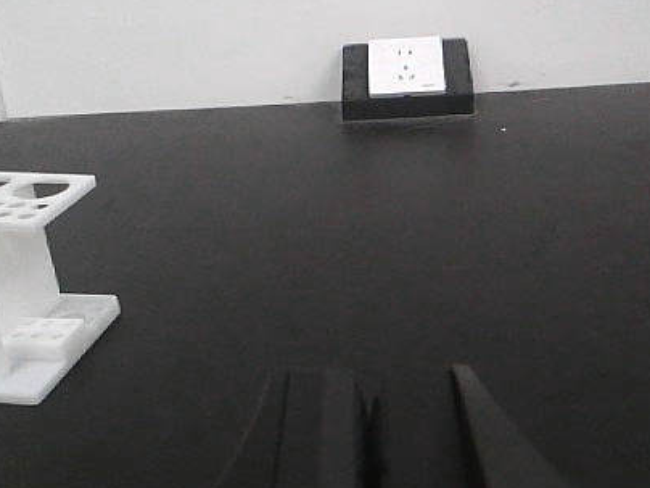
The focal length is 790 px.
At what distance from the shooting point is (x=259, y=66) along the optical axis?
3.122 ft

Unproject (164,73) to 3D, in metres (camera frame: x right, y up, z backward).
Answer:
(-0.192, 0.206, -0.961)

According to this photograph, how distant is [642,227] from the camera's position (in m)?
0.56

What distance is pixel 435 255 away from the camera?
54.6 cm

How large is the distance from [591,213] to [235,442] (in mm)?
336

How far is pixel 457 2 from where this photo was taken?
0.90 meters

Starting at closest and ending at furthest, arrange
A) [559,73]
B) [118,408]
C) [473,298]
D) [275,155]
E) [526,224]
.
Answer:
[118,408]
[473,298]
[526,224]
[275,155]
[559,73]

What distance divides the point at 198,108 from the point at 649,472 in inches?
28.05

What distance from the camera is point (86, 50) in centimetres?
95.5

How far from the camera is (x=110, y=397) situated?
0.42m

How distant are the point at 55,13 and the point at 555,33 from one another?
1.915 feet

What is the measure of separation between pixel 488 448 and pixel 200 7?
2.947ft

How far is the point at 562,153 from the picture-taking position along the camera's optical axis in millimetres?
701

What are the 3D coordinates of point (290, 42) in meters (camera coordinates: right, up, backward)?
(-0.041, 0.238, -0.936)

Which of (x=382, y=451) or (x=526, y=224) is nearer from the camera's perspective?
(x=382, y=451)

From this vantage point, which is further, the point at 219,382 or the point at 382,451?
the point at 219,382

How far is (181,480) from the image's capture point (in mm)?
364

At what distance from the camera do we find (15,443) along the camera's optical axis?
39.6 centimetres

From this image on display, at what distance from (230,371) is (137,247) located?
190mm

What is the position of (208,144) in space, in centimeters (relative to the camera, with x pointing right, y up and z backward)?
(-11.7, 10.0, -80.1)

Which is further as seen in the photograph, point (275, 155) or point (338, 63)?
point (338, 63)

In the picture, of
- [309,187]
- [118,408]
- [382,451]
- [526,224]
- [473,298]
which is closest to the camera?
[382,451]

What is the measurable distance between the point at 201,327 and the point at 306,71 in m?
0.54
